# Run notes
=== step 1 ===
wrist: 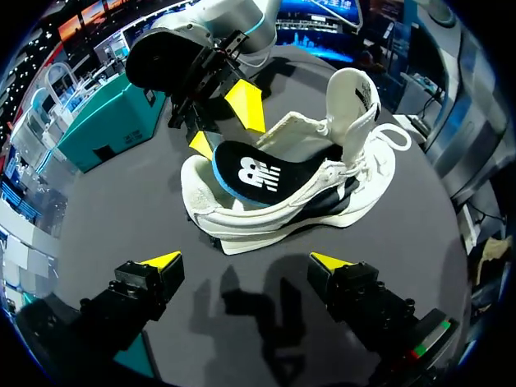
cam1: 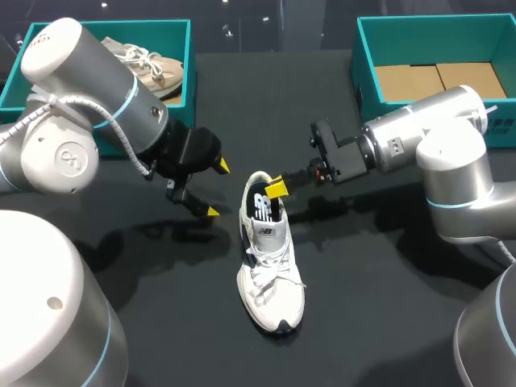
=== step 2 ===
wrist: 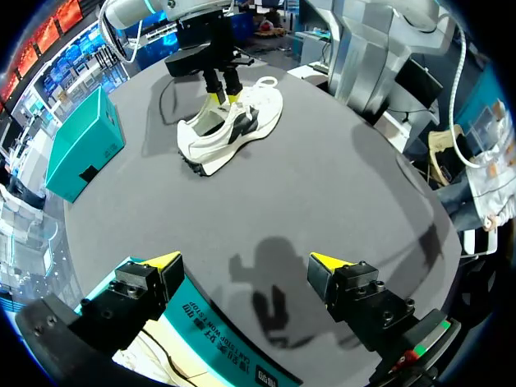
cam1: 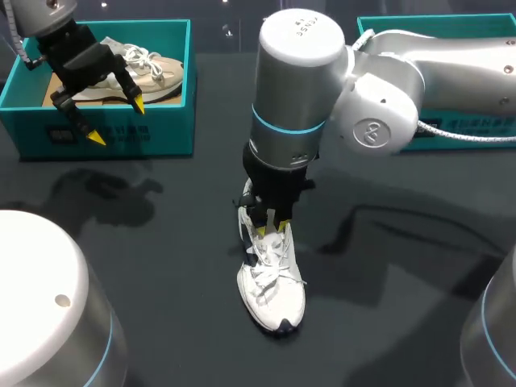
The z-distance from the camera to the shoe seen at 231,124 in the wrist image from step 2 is thirty centimetres.
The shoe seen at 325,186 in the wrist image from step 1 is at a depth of thirteen centimetres.
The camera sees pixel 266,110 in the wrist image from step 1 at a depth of thirty-four centimetres.
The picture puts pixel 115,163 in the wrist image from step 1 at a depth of thirty-two centimetres.
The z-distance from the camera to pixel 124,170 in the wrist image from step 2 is thirty-seven centimetres.
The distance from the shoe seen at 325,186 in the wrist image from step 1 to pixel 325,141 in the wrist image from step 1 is seven centimetres.
